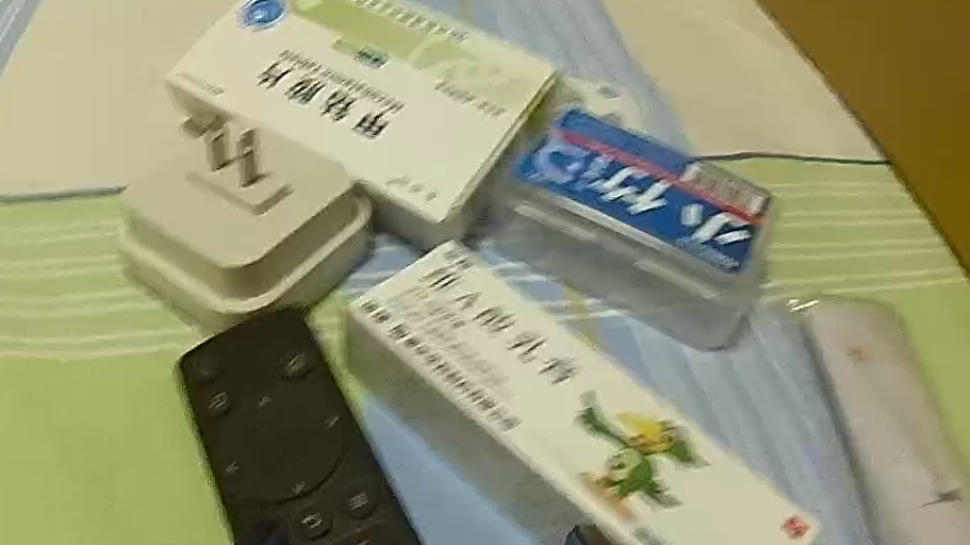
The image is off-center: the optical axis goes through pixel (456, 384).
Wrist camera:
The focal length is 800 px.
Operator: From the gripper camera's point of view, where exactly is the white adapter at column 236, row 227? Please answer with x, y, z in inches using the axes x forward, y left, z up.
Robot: (8.4, 2.1, 1.3)
